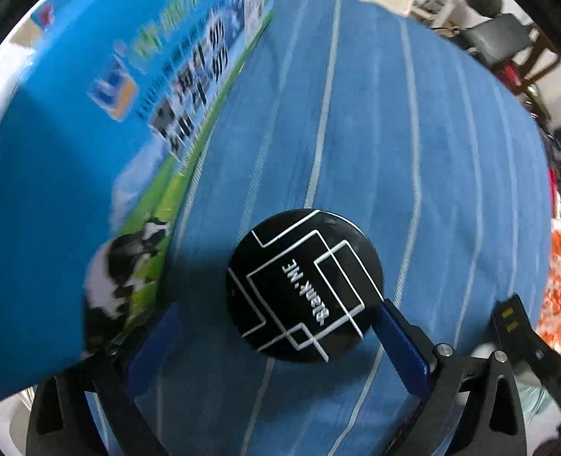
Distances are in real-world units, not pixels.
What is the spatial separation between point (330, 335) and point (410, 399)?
110 millimetres

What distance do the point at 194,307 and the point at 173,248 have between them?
37 mm

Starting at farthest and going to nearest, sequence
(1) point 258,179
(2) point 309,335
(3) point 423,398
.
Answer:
(1) point 258,179 > (2) point 309,335 > (3) point 423,398

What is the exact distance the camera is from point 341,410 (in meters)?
0.122

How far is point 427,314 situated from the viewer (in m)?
0.130

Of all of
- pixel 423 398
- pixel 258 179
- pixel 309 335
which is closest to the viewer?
pixel 423 398

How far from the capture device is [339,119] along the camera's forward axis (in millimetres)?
141

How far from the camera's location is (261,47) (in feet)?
0.472

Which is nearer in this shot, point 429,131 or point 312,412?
point 312,412

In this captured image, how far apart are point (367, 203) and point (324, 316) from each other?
7.2cm

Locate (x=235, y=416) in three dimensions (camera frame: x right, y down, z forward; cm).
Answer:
(-3.0, 12.9, 11.9)

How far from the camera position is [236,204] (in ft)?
0.436

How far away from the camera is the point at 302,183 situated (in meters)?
0.136

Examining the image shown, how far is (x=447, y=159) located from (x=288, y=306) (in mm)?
160

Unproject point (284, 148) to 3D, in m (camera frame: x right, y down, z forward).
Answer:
(0.002, -0.049, 0.137)

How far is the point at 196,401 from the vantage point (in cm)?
11.9

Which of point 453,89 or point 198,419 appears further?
point 453,89

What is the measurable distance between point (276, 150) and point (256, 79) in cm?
6.0

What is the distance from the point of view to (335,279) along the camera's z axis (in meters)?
0.113

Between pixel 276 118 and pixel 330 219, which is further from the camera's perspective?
pixel 276 118

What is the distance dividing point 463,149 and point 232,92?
0.621 feet

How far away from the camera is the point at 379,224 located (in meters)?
0.135

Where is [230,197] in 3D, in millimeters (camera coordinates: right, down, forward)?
(-29, -18, 133)
